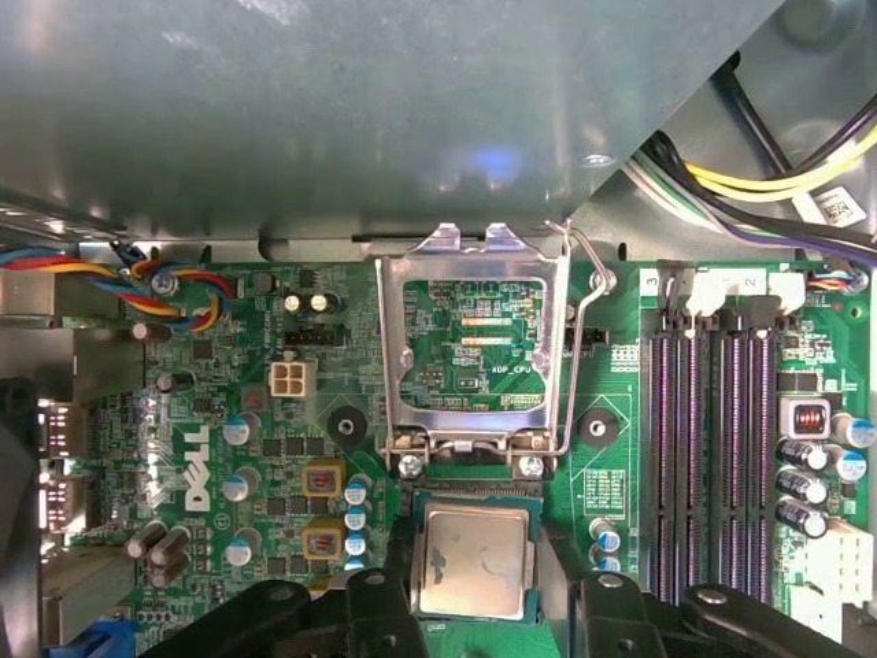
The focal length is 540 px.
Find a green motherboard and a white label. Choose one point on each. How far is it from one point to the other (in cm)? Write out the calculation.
Green motherboard: at (473, 329), depth: about 16.2 cm
White label: at (196, 473), depth: about 16.5 cm
Offset in the image plane: about 9.5 cm
Depth offset = 16.5 - 16.2 = 0.3 cm
Straight-line distance = sqrt(offset in the image plane^2 + depth offset^2) = sqrt(9.5^2 + 0.3^2) = 9.5 cm
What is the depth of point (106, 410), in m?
0.165
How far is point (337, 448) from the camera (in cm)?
16.4
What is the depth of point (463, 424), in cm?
15.6
